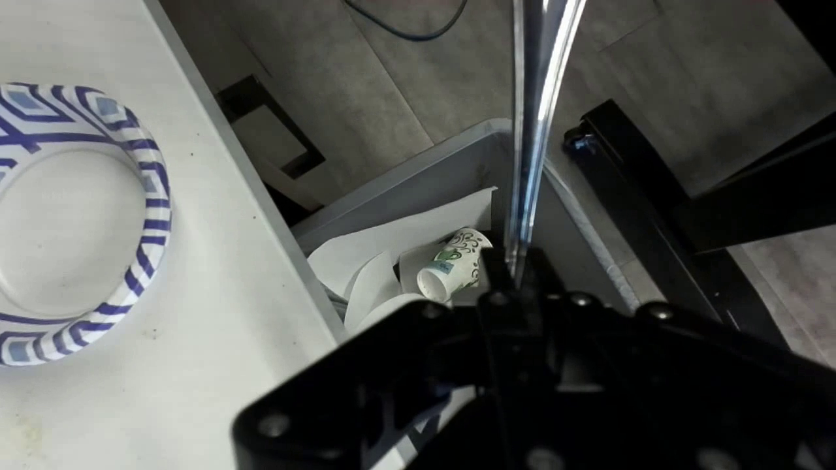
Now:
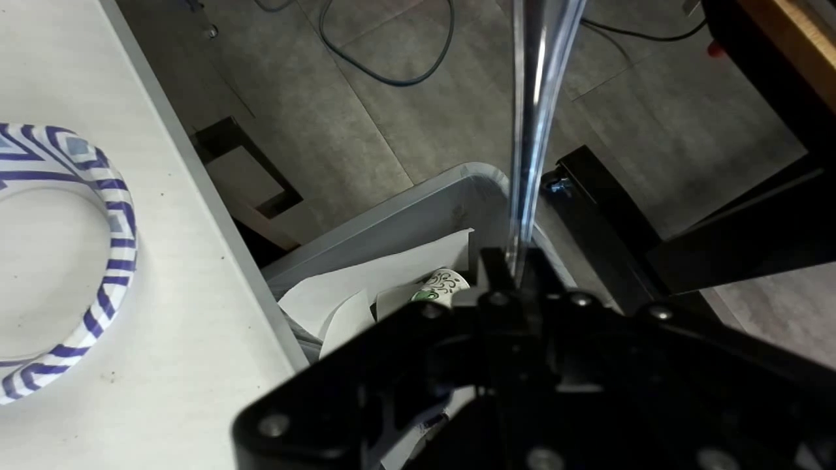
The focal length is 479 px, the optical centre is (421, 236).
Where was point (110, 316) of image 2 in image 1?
[149, 275]
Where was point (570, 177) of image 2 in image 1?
[595, 133]
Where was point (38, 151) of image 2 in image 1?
[69, 112]
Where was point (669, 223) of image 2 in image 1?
[696, 178]
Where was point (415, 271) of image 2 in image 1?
[438, 231]
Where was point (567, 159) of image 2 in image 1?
[592, 114]
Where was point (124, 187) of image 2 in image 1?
[155, 146]
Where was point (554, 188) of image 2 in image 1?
[577, 145]
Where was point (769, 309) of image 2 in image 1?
[798, 266]
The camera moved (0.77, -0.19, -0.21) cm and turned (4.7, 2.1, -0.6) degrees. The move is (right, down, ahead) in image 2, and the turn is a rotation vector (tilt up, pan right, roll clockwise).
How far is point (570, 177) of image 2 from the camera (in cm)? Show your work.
Same point in image 1: (595, 133)
Lens distortion: small
Without the rotation = (595, 133) rotated by (-4.7, -2.1, 0.6) degrees = (574, 176)
Parallax in x = 574 − 570 = 4 px, too small to triangulate
Depth by eye ≈ 105.6 cm
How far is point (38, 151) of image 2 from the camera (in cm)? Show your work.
Same point in image 1: (69, 112)
Lens distortion: small
Without the rotation = (69, 112) rotated by (-4.7, -2.1, 0.6) degrees = (49, 147)
Parallax in x = 49 − 38 = 11 px
Pixels from centre = 49 − 421 = -372 px
Depth = (focal length × move right − pixels from centre × move ahead) / parallax = (479 × 0.77 − (-372) × (-0.21)) / 11 = (368.83 − 78.12) / 11 = 290.71 / 11 = 26.4 cm
